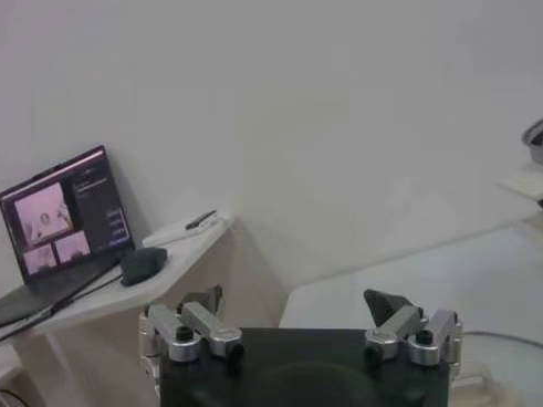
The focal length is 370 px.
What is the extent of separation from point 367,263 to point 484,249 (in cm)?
22.3

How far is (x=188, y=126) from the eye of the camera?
0.784 metres

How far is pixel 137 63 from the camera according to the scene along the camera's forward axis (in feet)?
2.545

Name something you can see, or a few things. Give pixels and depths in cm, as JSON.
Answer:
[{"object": "open laptop", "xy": [63, 226], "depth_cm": 88.8}]

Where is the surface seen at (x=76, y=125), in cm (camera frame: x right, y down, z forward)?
(-45.1, -18.0, 85.0)

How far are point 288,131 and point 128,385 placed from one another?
32.50 inches

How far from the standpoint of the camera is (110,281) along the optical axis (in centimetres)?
62.3

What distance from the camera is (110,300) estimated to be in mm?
533

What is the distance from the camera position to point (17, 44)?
0.832 m

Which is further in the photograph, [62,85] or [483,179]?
[62,85]

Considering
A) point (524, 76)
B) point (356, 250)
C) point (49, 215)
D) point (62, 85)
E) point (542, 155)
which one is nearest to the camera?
point (542, 155)

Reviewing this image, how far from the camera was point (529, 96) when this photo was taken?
0.617 m

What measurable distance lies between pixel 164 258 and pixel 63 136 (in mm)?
473

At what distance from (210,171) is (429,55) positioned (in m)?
0.485

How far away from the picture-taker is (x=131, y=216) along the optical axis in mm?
877

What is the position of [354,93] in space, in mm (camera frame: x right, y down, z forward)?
(157, -208, 686)

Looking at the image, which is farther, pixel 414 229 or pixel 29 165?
pixel 29 165

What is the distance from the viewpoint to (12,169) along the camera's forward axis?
92.5cm
